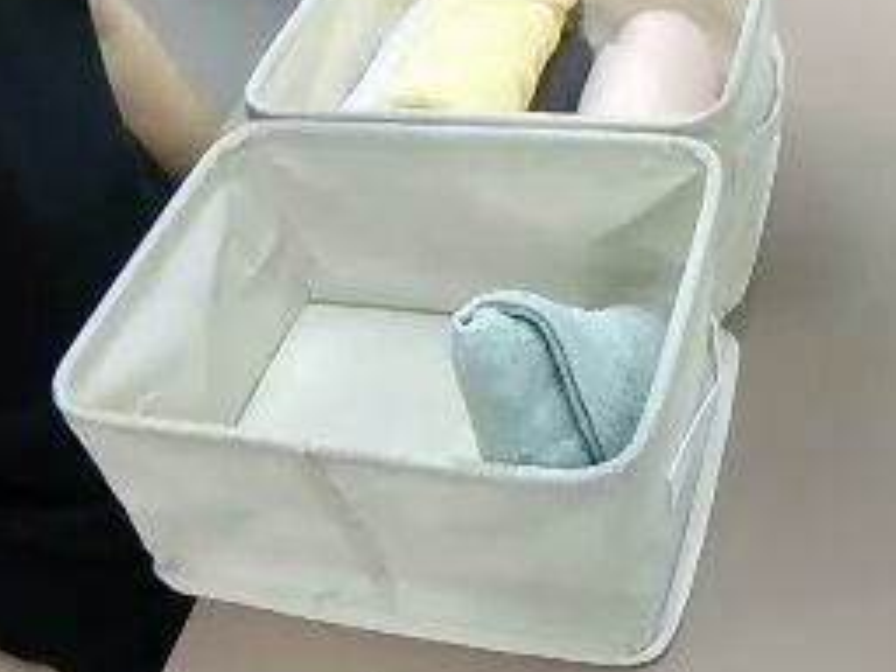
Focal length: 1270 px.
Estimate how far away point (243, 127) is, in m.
0.675
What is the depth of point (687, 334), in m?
0.537
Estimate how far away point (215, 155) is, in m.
0.659
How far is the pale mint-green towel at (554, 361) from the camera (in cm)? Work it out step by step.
Actual span ~ 6.5 cm
Edges: (542, 464), (562, 304)
Span in pixels = sqrt((562 - 542)**2 + (464 - 304)**2) = 161 px
Depth = focal length * actual span / span in pixels = 1270 * 6.5 / 161 = 51.3 cm
